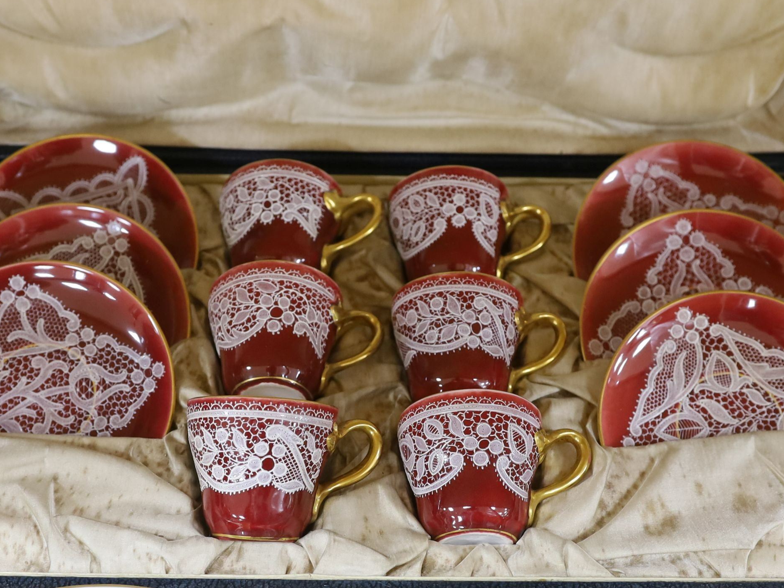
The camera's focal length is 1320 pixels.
Prompt: Longest side of the gold cup handle located at (575, 472) — how long? Report lengths in m.
Response: Approx. 0.041 m

Prompt: Does the gold cup handle located at (575, 472) surpass 0.01 m in width? Write 1 for yes and 0 for no.
Response: 1

Prompt: From this photo, how wide is the red coffee cup located at (479, 463)? Report lengths in m.
Response: Approx. 0.071 m

